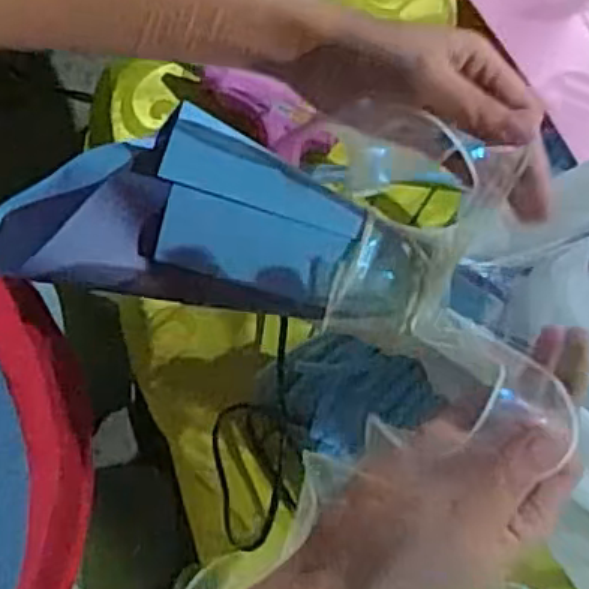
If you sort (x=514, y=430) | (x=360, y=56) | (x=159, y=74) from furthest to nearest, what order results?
(x=159, y=74) > (x=360, y=56) > (x=514, y=430)

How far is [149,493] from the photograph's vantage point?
3.835 ft

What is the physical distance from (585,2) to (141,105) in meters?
0.31

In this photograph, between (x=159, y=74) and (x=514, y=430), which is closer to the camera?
(x=514, y=430)

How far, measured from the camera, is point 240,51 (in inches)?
15.76

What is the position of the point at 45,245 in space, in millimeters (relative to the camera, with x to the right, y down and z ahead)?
(-133, -27, 448)

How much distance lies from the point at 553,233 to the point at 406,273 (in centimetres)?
7.7

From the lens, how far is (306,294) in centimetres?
46.0

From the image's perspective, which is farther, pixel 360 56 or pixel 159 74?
pixel 159 74

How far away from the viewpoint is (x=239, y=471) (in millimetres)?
541

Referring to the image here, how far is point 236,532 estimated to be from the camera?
53.2 centimetres

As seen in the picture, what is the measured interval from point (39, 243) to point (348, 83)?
0.18 m

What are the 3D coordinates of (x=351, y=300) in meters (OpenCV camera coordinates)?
(0.030, 0.003, 0.466)

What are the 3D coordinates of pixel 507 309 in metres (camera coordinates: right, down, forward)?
(0.111, 0.007, 0.462)

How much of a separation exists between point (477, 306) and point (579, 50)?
22.6 cm

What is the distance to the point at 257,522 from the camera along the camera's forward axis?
0.53 meters

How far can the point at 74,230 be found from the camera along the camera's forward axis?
0.45 m

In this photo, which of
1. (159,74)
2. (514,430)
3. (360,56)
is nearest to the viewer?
(514,430)

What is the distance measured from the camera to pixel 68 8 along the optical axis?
37.1 cm

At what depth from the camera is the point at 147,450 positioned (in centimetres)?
122.1

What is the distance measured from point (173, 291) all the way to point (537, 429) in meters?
0.21

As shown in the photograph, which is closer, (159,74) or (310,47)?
(310,47)

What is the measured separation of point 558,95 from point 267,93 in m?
0.19
